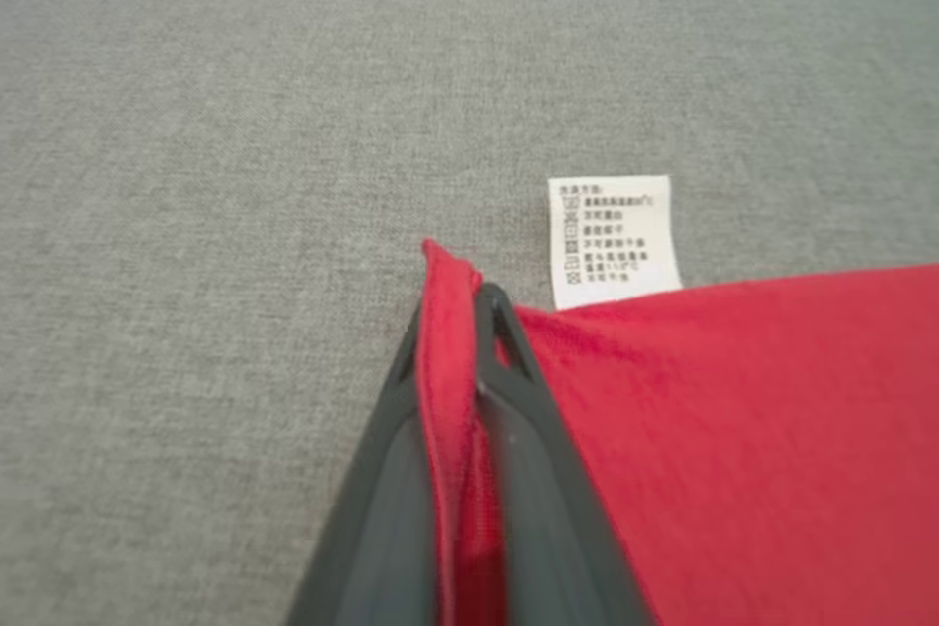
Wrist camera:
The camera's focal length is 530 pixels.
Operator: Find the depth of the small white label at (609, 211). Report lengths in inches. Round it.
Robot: 4 inches
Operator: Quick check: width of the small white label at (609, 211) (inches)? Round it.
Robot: 1 inch
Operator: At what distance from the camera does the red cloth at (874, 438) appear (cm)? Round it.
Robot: 9 centimeters
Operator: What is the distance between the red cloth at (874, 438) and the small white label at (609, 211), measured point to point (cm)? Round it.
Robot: 6 centimeters
